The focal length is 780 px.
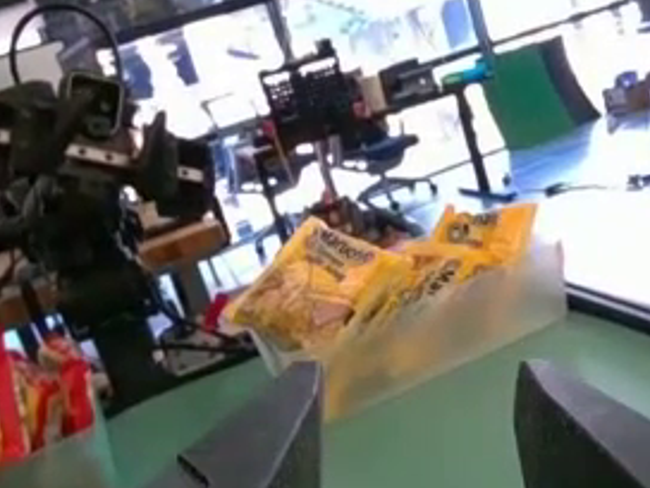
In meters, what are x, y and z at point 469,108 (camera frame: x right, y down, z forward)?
(0.900, -0.833, 4.784)

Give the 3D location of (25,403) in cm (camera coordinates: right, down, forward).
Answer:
(-22.1, 11.8, 58.1)

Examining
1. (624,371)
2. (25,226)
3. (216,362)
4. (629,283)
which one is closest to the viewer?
(624,371)

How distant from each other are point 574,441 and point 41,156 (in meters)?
0.512

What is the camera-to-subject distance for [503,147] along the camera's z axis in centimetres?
487.2

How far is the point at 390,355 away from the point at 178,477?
537 mm

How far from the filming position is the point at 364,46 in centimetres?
486.2

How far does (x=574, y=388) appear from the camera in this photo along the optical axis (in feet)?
0.308

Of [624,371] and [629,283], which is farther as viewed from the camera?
[629,283]

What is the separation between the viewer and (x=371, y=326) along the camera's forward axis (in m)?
0.589

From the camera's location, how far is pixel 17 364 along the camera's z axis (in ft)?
1.990

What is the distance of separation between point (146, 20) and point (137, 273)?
4.124m

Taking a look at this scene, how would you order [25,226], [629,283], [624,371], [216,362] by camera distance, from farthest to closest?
[629,283]
[216,362]
[25,226]
[624,371]

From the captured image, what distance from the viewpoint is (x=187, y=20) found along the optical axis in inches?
180.49

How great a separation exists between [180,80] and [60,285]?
160.14 inches

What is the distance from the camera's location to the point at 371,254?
0.631 m

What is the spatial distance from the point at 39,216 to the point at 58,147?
10.1cm

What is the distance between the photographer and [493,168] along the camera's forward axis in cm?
490.2

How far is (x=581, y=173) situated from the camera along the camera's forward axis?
4.438 m

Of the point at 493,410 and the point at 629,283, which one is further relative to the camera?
the point at 629,283

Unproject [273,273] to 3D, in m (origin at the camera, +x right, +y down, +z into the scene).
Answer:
(-0.044, 0.026, 0.681)

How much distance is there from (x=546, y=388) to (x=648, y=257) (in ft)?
10.685

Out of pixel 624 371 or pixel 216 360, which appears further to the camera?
pixel 216 360
